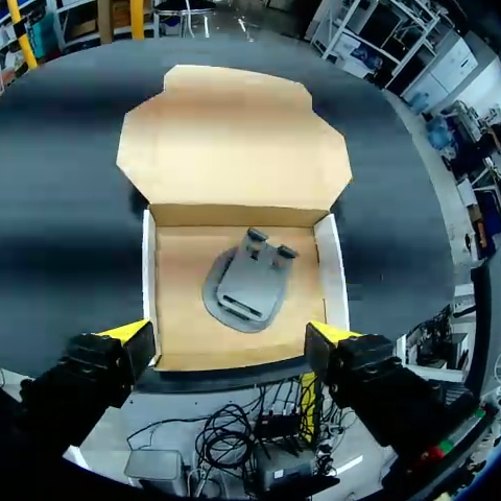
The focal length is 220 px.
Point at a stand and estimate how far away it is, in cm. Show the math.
Position in the image: (249, 287)
Endpoints: (225, 325), (269, 245)
Apparent span = √((269 − 225)² + (325 − 245)²) = 91 px
Real span ≈ 9.2 cm
Distance = focal length × real span ÷ apparent span = 220 × 9.2 ÷ 91 = 22.2 cm
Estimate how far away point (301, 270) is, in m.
0.239
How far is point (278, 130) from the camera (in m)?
0.221
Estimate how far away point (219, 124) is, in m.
0.209
